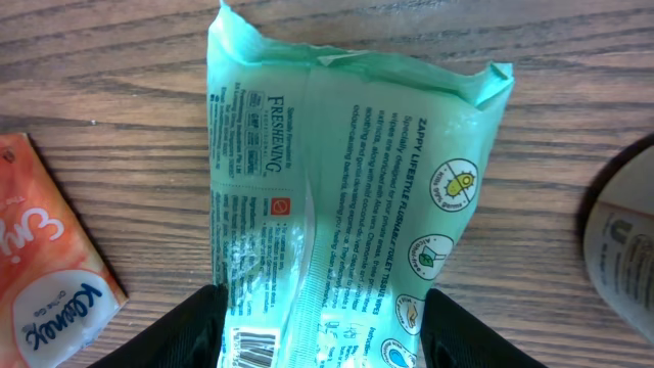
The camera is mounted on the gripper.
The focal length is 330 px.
What move do the gripper fingers need, in their own frame, to reach the green packet at (x=353, y=132)? A rough figure will do. Use a full sentence.
My fingers reach the green packet at (x=353, y=132) once I move 1 centimeter to the right, 5 centimeters up and 1 centimeter forward.
What's the camera depth reading for the orange packet at (x=62, y=295)? A rough figure will do. Use a full sentence.
The picture puts the orange packet at (x=62, y=295) at a depth of 11 centimeters.
Left of the end effector or right of it, where's the orange packet at (x=62, y=295)? Use a full sentence.
Compared with the jaws, the orange packet at (x=62, y=295) is off to the left.
